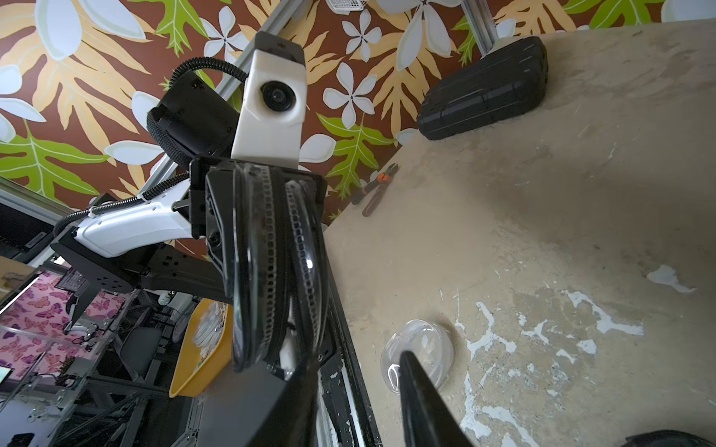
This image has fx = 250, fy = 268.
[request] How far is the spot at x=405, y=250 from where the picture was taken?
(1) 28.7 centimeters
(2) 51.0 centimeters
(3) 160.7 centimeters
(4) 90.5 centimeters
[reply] (2)
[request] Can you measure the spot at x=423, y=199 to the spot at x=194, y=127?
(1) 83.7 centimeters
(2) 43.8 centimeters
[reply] (2)
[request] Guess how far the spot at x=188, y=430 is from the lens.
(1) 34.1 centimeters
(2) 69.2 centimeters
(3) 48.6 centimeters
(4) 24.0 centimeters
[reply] (2)
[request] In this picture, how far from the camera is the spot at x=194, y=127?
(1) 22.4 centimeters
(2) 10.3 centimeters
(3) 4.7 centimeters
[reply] (1)
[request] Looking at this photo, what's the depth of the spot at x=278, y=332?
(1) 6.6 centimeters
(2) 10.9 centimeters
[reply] (2)
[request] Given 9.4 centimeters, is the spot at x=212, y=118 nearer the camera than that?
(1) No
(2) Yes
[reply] (1)
